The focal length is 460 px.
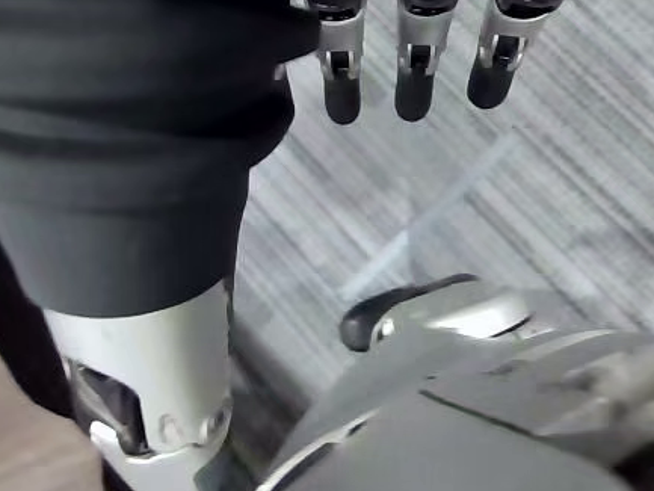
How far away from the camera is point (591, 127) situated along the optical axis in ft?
1.89

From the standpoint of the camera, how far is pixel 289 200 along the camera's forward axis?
657 mm

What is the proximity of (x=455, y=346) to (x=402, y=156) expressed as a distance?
44.9cm

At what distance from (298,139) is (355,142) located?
3.38 inches

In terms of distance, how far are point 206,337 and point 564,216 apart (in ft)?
1.94

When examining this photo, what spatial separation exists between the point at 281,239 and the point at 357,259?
0.369 ft

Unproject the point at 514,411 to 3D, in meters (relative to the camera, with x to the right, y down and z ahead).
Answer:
(0.056, 0.049, 0.135)

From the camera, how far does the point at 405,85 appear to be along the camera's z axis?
189 mm

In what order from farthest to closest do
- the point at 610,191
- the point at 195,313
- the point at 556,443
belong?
the point at 610,191 > the point at 556,443 > the point at 195,313

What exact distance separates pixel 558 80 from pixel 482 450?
611mm

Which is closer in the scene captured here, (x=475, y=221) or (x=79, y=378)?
(x=79, y=378)

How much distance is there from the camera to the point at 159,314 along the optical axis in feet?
0.21

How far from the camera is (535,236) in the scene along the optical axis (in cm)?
57.9

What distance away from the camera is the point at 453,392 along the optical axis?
158 millimetres

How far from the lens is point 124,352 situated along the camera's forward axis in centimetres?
8.7

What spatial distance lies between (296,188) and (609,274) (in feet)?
1.41

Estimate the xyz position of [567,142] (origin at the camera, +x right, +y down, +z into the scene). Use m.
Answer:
(0.319, -0.137, 0.581)

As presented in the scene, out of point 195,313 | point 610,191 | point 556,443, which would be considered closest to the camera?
point 195,313

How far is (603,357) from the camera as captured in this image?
0.15 metres

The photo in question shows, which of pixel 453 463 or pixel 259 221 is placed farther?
pixel 259 221

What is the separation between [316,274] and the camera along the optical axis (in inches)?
25.10

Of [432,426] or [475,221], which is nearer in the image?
[432,426]

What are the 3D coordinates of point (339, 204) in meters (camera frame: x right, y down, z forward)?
(0.018, -0.058, 0.640)
